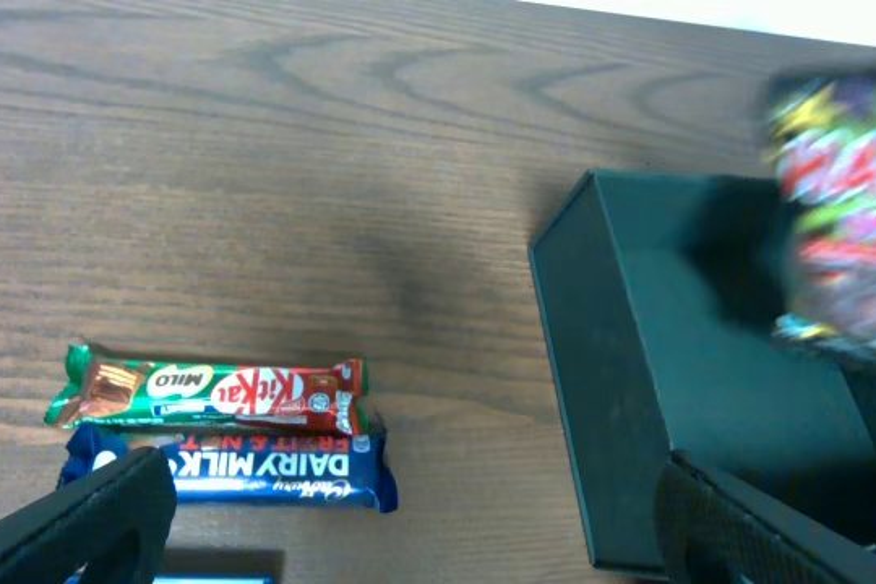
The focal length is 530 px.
Input: Along the gripper's pointing direction, would the KitKat bar at [125, 390] lie beyond a 6 cm advance?
Output: Yes.
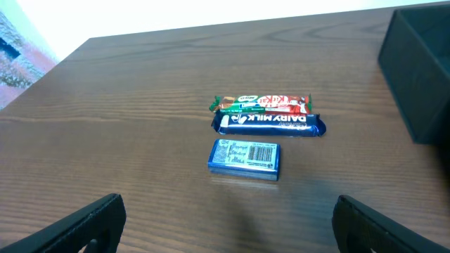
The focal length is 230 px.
Input: Along the gripper's pointing direction, would the KitKat bar at [272, 104] lie beyond a 11 cm advance?
Output: Yes.
